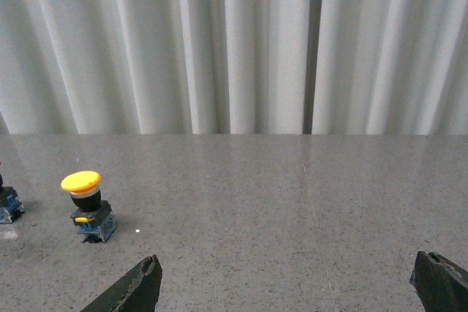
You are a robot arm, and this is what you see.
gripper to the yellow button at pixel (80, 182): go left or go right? Left
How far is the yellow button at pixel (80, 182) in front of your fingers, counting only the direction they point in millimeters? 215mm
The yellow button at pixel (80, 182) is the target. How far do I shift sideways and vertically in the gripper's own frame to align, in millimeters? 191mm left / 85mm down
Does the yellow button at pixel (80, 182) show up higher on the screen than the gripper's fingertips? Yes
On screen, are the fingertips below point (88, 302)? No
